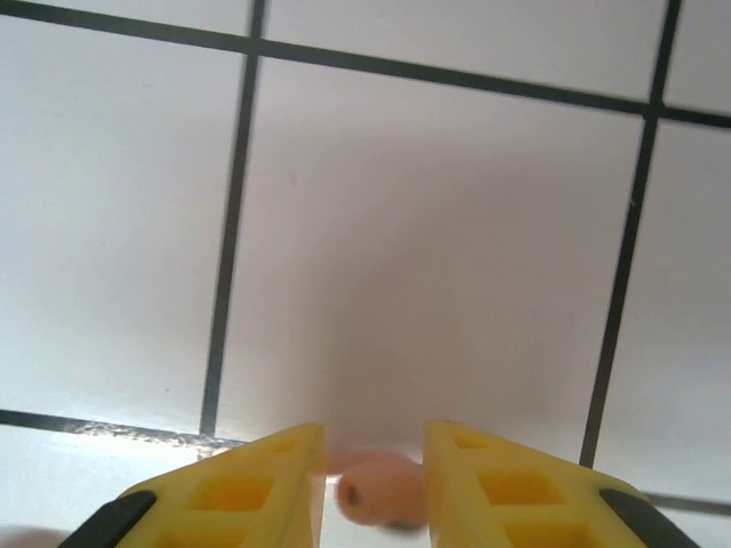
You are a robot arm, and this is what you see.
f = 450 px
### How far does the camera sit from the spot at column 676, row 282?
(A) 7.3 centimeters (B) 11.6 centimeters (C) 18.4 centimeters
B

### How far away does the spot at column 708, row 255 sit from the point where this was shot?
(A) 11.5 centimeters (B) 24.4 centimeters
A

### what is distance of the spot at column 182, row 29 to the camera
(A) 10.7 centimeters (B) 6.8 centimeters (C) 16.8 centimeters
A

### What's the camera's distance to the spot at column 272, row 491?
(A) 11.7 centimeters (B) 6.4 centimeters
B

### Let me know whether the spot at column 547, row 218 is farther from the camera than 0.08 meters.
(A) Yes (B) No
A

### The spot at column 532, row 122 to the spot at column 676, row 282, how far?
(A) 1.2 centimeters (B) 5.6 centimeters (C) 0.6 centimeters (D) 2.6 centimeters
B

